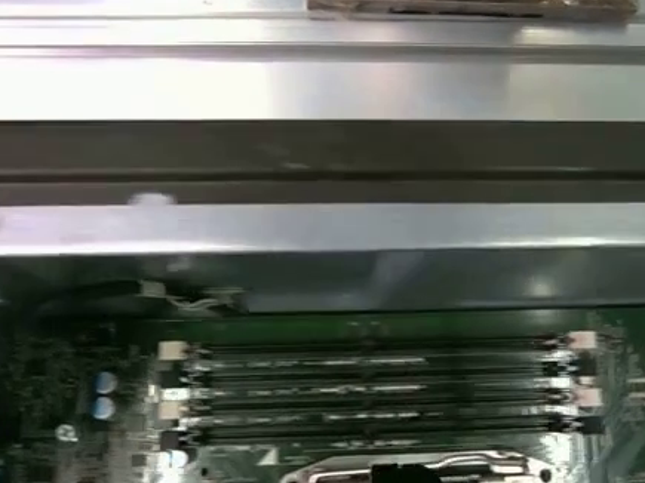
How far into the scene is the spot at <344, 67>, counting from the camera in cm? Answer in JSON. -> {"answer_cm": 27.9}
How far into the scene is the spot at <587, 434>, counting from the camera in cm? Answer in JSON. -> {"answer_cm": 21.3}
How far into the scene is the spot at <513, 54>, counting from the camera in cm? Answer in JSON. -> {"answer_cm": 28.0}
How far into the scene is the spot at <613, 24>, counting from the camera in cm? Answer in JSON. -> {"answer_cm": 28.1}
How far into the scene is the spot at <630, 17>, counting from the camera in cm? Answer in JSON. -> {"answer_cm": 28.2}
